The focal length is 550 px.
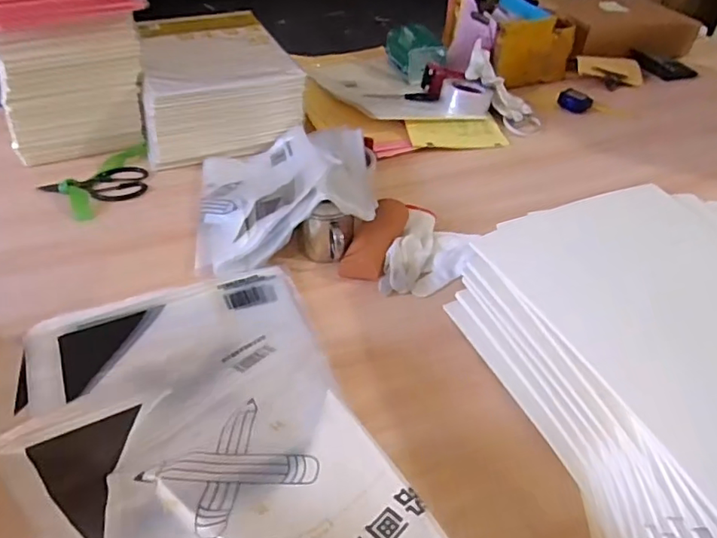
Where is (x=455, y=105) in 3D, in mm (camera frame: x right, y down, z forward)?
(197, -333, 1127)

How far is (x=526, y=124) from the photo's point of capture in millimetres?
1146

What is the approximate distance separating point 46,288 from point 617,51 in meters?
1.46

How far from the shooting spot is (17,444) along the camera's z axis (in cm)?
44.7

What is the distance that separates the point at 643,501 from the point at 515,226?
1.423ft

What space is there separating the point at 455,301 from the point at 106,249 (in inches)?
20.19

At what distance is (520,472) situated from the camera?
57.6cm

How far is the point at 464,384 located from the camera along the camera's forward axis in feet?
2.19

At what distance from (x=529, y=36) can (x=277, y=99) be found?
0.60 m

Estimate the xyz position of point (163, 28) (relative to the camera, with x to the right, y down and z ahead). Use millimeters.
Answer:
(-423, -523, 1204)

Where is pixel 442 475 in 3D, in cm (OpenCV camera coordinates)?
(8.9, 22.0, 59.0)

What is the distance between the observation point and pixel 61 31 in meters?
0.86

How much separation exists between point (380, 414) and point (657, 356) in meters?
0.38

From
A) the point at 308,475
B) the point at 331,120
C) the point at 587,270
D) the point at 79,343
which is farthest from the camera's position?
the point at 331,120

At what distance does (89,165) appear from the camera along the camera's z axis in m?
1.03

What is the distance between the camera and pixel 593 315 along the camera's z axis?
77.9 cm

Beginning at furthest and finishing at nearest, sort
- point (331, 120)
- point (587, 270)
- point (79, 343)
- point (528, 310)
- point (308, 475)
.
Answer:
point (331, 120), point (587, 270), point (79, 343), point (528, 310), point (308, 475)

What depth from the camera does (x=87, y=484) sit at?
1.524ft

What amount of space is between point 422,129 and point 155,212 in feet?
1.71

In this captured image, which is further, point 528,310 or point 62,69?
point 62,69

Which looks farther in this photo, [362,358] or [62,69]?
[62,69]

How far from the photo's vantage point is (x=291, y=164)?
91.9 centimetres

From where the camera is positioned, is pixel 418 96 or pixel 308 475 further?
pixel 418 96
